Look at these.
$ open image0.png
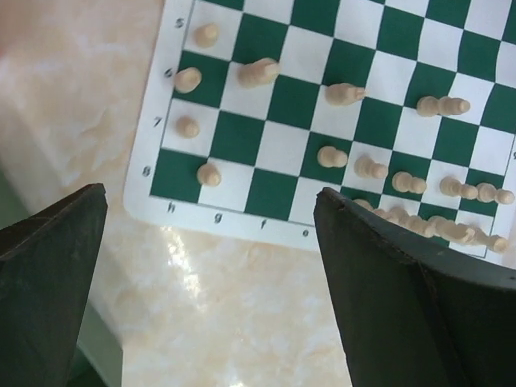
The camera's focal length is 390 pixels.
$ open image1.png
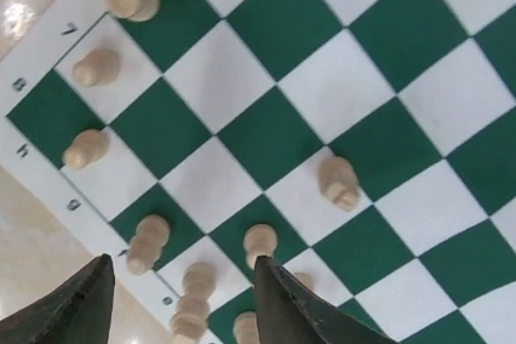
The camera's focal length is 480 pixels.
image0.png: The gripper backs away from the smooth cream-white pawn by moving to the left.
